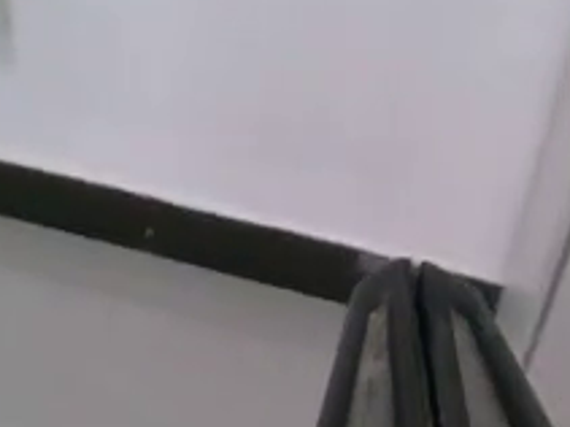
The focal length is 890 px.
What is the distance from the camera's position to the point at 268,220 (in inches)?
33.81

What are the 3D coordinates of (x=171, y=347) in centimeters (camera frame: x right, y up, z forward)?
(-10.3, -12.3, 80.5)

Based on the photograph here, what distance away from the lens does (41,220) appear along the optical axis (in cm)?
92.3

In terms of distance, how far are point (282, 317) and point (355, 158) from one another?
16.8 cm

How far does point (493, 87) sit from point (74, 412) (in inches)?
17.37

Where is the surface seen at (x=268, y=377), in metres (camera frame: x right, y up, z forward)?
(-0.014, -0.148, 0.786)

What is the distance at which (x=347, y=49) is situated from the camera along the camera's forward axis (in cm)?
75.3

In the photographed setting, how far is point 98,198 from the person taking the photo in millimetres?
890

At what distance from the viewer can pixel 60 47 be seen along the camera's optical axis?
82.9 cm

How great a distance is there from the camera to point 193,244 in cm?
88.7

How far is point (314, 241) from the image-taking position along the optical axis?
33.38 inches

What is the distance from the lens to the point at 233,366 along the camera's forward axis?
0.793m

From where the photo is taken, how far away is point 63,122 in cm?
86.9

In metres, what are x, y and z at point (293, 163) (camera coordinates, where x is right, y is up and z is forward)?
(0.009, 0.044, 0.822)

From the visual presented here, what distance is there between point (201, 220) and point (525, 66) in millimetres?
338

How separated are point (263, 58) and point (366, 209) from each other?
16.4 cm
